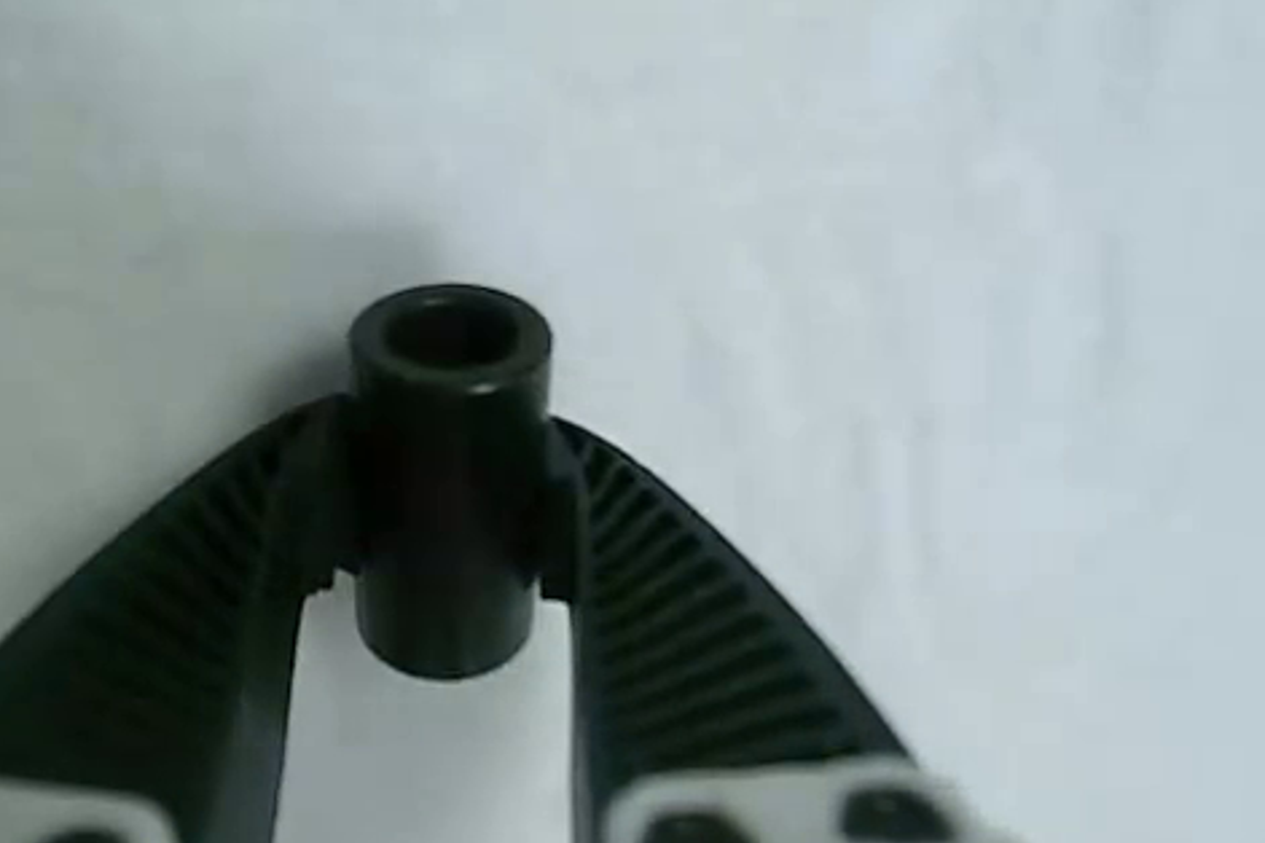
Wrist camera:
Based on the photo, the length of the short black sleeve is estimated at 1.6 inches.
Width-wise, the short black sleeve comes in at 0.9 inches.
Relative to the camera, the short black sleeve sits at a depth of 4.6 inches.
